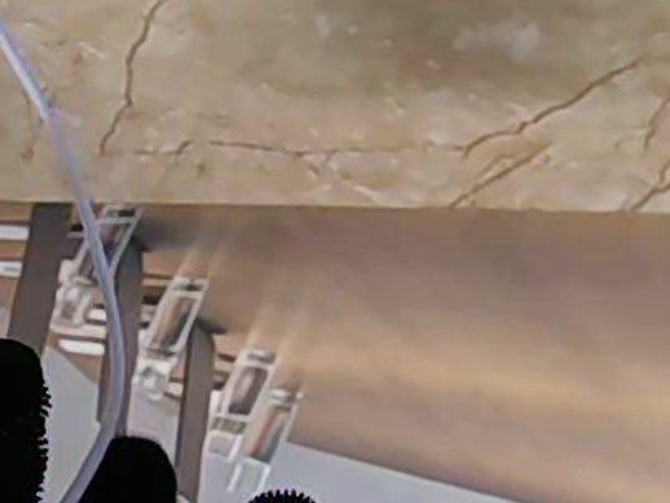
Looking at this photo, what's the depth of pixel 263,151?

Looks like 488 mm.

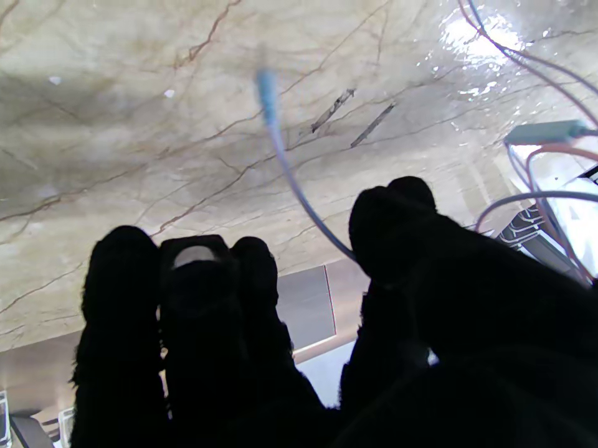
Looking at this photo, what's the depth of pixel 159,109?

Looks like 178 mm.

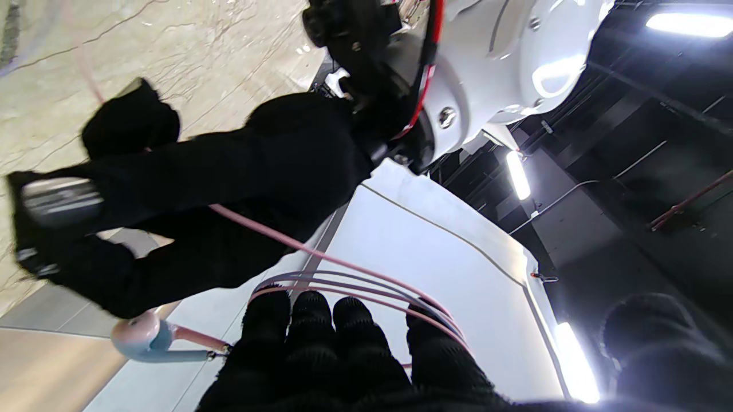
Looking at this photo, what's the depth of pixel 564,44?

Looks like 176 mm.

